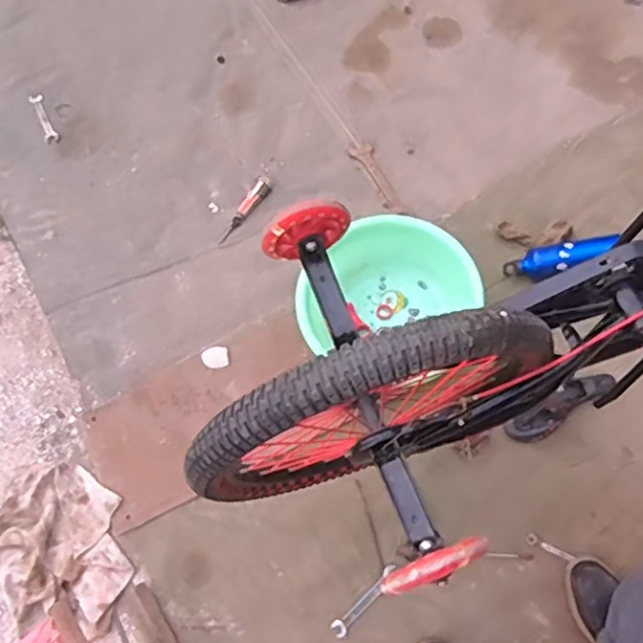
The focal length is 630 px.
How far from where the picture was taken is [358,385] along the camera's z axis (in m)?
0.633

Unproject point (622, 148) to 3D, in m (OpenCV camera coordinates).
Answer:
(0.684, -0.393, 1.443)

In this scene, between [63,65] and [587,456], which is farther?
[63,65]

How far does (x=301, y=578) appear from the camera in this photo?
1.193 metres

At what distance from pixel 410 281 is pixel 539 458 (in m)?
0.438

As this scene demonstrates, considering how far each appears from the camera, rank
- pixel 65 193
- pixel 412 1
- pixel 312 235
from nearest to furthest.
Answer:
pixel 312 235 < pixel 65 193 < pixel 412 1

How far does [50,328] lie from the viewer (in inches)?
55.26

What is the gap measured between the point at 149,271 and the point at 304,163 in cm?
45.3

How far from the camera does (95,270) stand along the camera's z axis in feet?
4.774

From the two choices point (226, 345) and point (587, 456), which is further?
point (226, 345)

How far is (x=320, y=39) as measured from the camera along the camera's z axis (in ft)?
5.436

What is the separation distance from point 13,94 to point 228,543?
1.258 metres

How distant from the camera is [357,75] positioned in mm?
1605

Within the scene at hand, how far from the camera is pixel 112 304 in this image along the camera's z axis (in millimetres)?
1417

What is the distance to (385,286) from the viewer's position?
4.500 ft

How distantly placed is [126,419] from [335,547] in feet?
1.631

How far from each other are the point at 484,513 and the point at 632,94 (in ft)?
3.528

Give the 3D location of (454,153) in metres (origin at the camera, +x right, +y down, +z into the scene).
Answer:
(0.319, -0.404, 1.527)

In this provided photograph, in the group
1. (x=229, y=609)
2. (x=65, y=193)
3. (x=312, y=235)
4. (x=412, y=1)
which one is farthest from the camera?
(x=412, y=1)

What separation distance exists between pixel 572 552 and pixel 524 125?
987 mm

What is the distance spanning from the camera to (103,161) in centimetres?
156.3

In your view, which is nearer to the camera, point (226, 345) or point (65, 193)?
point (226, 345)

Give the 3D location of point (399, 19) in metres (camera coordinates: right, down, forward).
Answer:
(0.204, -0.788, 1.658)
